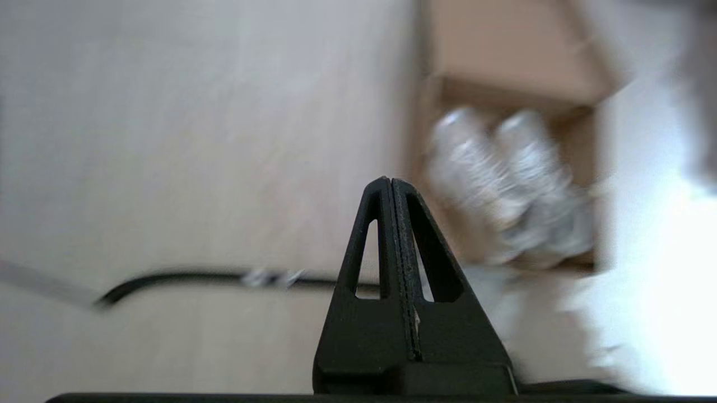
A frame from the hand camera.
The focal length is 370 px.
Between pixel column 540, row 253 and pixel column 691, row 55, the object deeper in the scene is pixel column 691, row 55.
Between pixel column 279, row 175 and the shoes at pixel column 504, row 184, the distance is 16.0 inches.
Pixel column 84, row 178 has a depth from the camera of 23.7 inches.
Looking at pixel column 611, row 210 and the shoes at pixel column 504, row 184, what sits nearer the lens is the shoes at pixel column 504, row 184.
